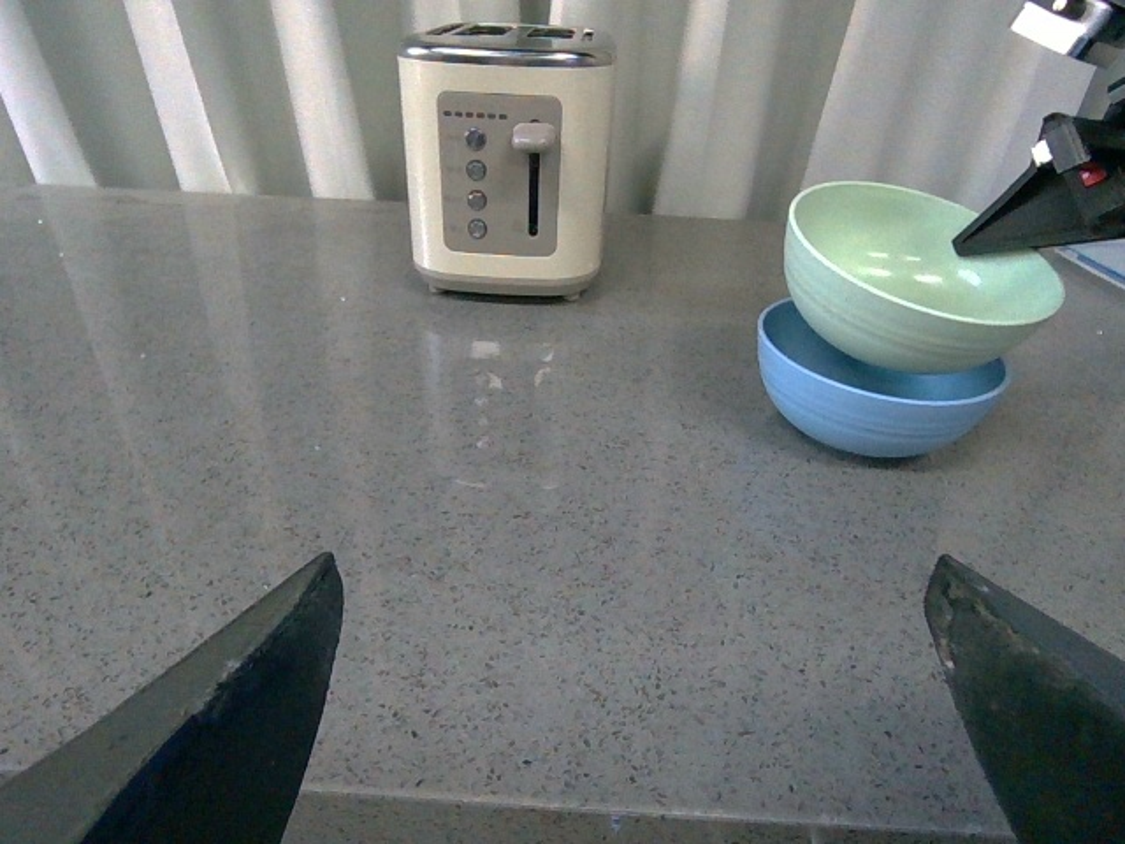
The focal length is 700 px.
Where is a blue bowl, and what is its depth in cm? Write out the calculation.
Location: (872, 412)
Endpoints: (760, 359), (978, 421)
Size in pixels = √((978 − 760)² + (421 − 359)²) = 227 px
Physical size ≈ 11.2 cm
Distance = focal length × physical size ÷ size in pixels = 700 × 11.2 ÷ 227 = 34.5 cm
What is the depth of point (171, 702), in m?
0.07
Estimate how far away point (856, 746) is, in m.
0.24
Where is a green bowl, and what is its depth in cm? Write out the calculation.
Location: (936, 326)
Endpoints: (785, 253), (1053, 312)
Size in pixels = √((1053 − 785)² + (312 − 253)²) = 274 px
Physical size ≈ 13.0 cm
Distance = focal length × physical size ÷ size in pixels = 700 × 13.0 ÷ 274 = 33.2 cm
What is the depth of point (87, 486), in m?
0.35
